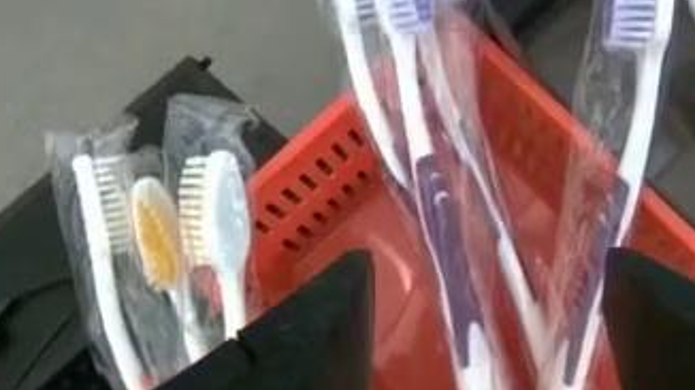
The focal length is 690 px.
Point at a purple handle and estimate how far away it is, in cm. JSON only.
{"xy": [431, 188], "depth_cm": 19.0}
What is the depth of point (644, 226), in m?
0.185
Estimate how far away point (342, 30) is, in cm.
19.0
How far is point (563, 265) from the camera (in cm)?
18.9
